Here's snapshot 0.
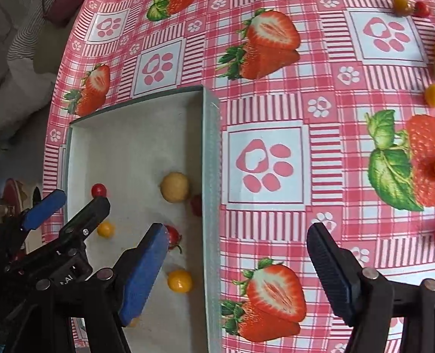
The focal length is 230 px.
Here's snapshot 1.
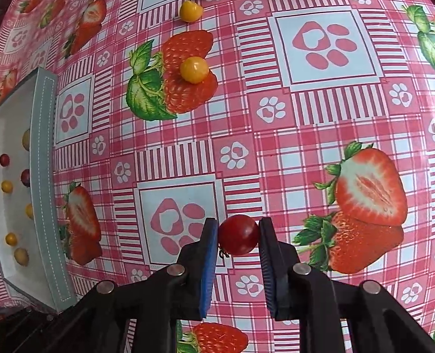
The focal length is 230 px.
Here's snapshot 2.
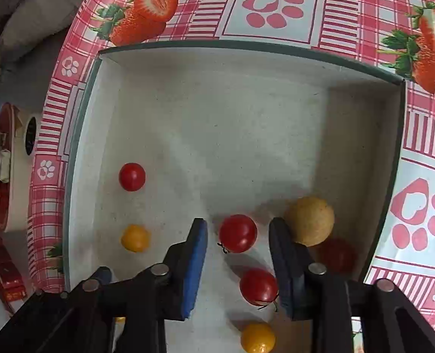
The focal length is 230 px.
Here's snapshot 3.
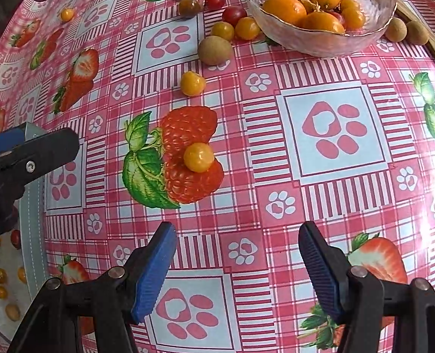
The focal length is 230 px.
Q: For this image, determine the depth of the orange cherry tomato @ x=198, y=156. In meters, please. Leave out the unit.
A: 0.156
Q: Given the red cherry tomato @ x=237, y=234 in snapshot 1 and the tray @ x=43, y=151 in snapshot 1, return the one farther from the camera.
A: tray
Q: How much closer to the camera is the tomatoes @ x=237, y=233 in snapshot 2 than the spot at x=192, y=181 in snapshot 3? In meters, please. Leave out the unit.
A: 0.047
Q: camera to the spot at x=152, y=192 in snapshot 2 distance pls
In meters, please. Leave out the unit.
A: 0.168
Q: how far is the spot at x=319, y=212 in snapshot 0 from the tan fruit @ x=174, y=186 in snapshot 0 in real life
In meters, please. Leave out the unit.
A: 0.120
